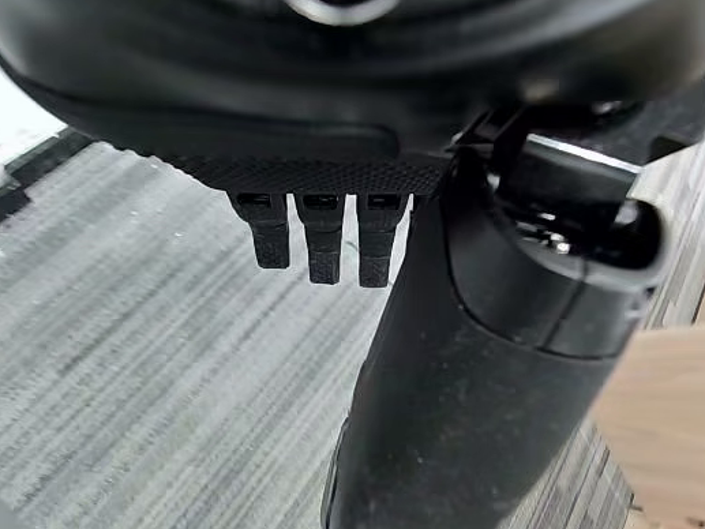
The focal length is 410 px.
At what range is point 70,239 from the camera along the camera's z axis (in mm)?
573

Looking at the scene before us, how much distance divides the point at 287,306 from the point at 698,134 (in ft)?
2.112

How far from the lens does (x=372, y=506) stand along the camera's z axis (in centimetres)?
8.2

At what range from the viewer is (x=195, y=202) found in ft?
2.150

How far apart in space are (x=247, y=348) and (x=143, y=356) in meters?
0.140

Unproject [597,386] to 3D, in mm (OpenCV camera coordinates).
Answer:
(38, 19, 63)

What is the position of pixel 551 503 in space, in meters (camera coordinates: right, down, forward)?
(0.397, 0.477, 0.819)

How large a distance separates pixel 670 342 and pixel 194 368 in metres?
0.729

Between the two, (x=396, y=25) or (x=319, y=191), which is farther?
(x=319, y=191)

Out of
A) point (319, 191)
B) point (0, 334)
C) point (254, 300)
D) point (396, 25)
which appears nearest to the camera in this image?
point (396, 25)

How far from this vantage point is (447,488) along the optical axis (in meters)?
0.072

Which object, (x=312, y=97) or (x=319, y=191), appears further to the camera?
(x=319, y=191)

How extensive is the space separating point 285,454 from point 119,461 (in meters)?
0.220

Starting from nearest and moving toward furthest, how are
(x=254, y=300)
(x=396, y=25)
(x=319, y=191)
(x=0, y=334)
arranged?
1. (x=396, y=25)
2. (x=319, y=191)
3. (x=0, y=334)
4. (x=254, y=300)

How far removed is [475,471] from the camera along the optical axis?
0.068 m

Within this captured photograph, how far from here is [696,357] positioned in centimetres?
62.7

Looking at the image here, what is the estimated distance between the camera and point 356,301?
737mm

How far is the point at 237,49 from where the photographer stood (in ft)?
0.172

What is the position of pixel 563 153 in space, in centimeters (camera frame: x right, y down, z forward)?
(2.9, -1.5, 5.8)

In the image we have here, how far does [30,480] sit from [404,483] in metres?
0.614

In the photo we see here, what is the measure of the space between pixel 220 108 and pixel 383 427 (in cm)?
6.0

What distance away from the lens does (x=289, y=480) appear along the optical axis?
0.622 metres

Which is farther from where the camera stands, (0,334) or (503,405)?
(0,334)
